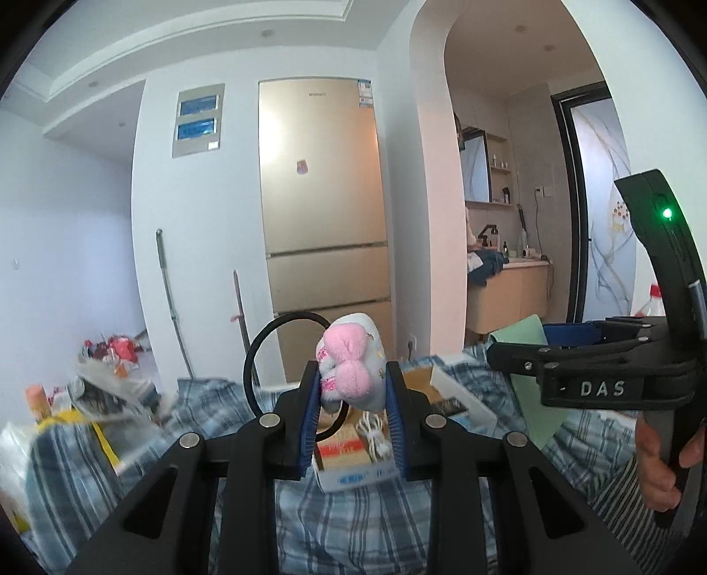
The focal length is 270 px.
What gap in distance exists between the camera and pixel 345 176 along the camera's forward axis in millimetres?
1057

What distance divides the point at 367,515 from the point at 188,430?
0.262m

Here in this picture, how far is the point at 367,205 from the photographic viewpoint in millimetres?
1107

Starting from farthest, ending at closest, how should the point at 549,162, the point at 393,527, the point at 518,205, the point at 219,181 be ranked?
the point at 518,205 > the point at 549,162 > the point at 219,181 > the point at 393,527

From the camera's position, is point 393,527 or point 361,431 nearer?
point 393,527

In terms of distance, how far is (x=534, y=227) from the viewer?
178.8cm

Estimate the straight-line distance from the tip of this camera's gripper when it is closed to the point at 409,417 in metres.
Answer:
0.056

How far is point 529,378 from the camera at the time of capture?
0.150 m

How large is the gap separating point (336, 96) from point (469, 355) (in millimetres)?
1152

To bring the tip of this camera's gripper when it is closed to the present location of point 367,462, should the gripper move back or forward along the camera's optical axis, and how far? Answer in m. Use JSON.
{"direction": "forward", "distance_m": 0.142}

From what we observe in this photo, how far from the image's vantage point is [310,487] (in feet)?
0.851

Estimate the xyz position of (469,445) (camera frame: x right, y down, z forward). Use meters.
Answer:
(0.031, 0.039, 0.060)

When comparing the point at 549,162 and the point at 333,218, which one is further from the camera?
the point at 549,162

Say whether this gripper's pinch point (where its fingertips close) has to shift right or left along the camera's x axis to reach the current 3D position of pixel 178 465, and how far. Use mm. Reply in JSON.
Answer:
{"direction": "left", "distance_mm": 44}

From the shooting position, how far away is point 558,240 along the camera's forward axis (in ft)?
5.194

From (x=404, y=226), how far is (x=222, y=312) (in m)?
1.210

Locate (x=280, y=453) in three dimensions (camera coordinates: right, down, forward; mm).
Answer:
(-20, 43, 64)

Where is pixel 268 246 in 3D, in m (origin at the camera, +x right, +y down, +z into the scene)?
(-0.340, -0.208, 1.039)

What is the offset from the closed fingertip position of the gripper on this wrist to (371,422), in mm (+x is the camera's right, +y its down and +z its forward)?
(26, 143, 232)

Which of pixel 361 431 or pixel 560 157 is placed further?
pixel 560 157

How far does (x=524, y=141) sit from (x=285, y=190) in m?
2.016

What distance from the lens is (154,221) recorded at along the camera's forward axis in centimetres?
128.6

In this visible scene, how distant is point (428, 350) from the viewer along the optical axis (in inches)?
56.89

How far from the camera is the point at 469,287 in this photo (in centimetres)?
147.7

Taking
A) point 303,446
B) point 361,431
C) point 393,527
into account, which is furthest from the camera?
point 361,431

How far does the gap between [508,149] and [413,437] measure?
2487 millimetres

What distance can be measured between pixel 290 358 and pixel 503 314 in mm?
1268
